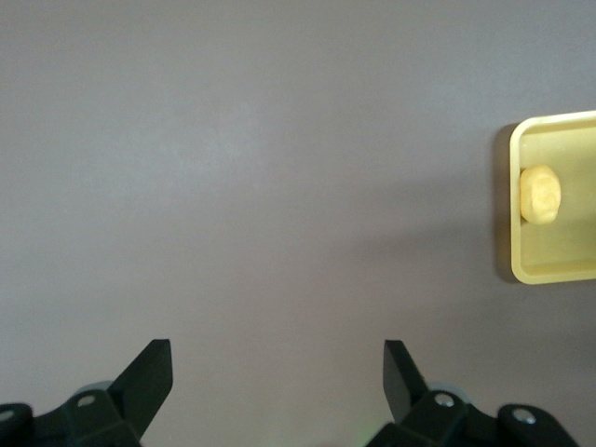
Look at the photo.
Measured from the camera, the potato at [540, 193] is 21.2 inches away.
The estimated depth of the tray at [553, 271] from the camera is 23.2 inches.
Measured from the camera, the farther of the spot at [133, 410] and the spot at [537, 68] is the spot at [537, 68].
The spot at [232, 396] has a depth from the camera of 26.2 inches.
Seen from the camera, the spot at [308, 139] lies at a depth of 23.0 inches.
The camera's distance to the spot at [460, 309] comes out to 24.3 inches.
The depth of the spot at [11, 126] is 23.7 inches.
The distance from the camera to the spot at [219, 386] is 26.1 inches.
